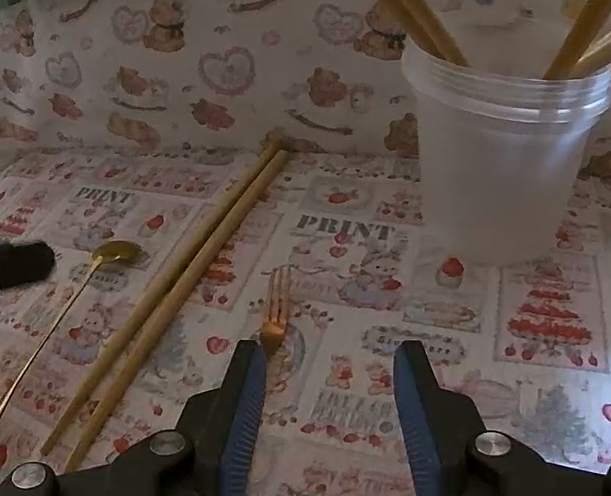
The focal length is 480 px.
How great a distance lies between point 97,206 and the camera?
30.4cm

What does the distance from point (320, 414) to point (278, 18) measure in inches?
8.19

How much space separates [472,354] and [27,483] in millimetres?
173

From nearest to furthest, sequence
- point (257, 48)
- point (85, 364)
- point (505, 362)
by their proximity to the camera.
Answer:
point (505, 362) < point (85, 364) < point (257, 48)

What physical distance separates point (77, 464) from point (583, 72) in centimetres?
25.6

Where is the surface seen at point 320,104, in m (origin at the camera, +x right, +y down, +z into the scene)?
(0.009, -0.088, 0.280)

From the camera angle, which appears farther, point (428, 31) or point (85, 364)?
point (85, 364)

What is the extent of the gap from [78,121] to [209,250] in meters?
0.189

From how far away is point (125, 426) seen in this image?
0.184 meters

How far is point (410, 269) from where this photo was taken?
22.9 cm

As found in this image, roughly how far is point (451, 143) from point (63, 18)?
0.271m

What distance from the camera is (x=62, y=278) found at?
25.6 cm

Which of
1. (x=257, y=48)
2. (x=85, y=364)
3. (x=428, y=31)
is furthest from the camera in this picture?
(x=257, y=48)

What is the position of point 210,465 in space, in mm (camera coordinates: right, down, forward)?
(-17, 37, 74)

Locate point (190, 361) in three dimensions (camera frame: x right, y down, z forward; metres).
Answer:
(-0.052, 0.051, 0.206)

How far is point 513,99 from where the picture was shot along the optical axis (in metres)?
0.154

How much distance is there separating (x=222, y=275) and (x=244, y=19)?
5.77 inches

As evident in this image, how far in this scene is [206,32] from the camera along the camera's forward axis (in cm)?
25.9

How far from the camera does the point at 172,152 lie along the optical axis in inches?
13.40

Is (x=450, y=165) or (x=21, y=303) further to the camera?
(x=21, y=303)

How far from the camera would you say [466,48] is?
226 millimetres

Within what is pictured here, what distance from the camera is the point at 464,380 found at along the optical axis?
181 mm

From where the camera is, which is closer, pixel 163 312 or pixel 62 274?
pixel 163 312
